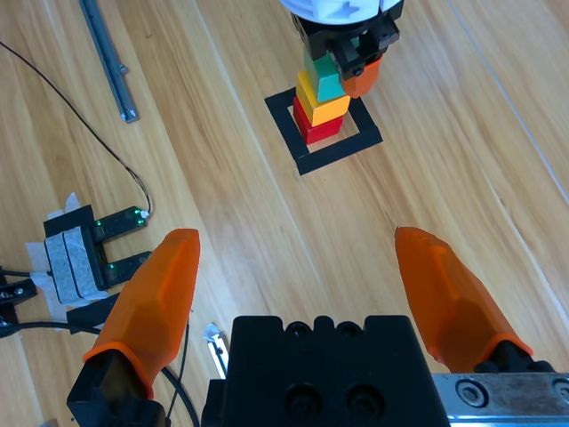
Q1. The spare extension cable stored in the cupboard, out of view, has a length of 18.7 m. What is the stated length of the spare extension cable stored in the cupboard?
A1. 18.7 m

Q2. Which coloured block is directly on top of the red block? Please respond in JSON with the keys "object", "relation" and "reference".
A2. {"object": "yellow block", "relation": "on", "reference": "red block"}

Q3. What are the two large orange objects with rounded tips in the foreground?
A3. Gripper fingers

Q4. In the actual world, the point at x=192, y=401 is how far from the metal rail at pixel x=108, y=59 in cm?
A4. 39.3

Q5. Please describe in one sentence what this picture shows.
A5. A camera view over a wooden surface shows an orange-fingered gripper in the foreground, a stack of coloured blocks within a black outline near another robotic gripper, and cables and electronic parts on the left.

